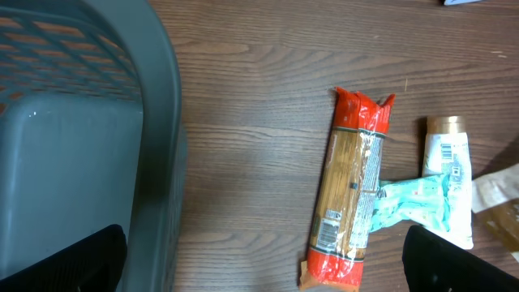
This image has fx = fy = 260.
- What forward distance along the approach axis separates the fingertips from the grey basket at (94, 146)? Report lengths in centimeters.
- Around 25.4 centimeters to go.
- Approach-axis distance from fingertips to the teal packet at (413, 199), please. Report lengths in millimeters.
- About 244 millimeters, forward only.
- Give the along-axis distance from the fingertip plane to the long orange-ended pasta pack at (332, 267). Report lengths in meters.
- Looks like 0.191 meters.
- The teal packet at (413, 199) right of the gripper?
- Yes
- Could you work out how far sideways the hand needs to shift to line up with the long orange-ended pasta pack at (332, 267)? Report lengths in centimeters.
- 10.4 centimeters to the right, more or less.
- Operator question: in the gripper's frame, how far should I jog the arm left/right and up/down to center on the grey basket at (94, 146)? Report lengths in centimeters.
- To line the gripper up with the grey basket at (94, 146) in its own frame, it should move 23.0 centimeters to the left and 8.7 centimeters down.
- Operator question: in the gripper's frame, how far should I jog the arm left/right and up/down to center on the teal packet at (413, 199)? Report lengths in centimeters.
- Move the gripper 22.8 centimeters to the right and 16.8 centimeters down.
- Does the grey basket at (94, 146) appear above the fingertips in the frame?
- Yes.
